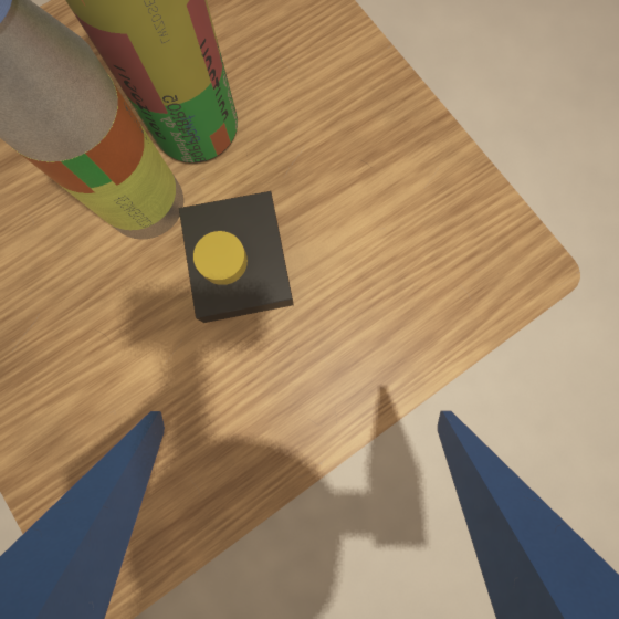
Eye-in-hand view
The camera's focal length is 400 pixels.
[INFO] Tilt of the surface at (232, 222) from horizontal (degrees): 0
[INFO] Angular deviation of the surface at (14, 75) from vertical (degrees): 20
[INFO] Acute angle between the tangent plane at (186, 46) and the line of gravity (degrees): 0
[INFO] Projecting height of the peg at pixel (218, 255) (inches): 0.4
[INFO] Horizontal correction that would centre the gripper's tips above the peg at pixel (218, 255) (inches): 3.5
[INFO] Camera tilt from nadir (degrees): 10
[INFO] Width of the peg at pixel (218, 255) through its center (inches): 1.0
